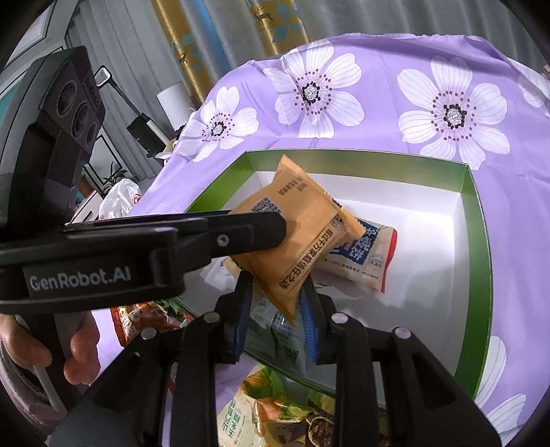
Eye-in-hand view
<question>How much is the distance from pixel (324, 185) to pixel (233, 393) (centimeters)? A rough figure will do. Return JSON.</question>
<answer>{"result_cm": 24}</answer>
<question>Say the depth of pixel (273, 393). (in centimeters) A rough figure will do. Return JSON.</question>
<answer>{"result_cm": 11}</answer>
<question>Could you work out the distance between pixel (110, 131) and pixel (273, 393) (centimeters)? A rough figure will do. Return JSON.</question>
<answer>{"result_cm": 250}</answer>
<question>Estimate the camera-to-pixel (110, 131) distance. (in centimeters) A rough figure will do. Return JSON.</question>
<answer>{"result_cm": 154}</answer>
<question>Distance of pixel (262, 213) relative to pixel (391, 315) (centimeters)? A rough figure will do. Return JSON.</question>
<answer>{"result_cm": 14}</answer>
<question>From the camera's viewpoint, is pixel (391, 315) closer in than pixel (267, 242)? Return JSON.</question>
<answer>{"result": false}</answer>
